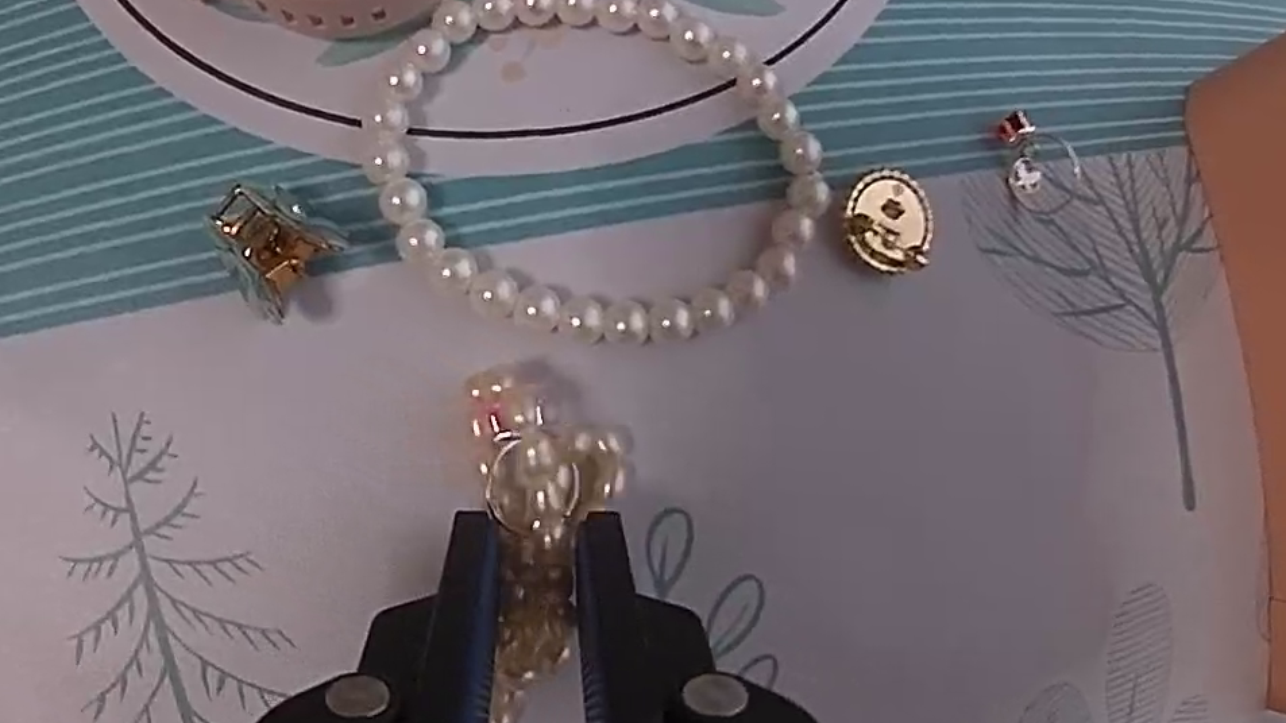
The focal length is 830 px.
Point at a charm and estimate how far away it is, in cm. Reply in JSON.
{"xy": [265, 232], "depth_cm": 12.4}
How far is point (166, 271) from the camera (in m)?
0.133
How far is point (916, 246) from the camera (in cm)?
14.1
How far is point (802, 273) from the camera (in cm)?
14.3
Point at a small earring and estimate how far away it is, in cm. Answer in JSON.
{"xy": [1030, 182], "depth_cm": 15.0}
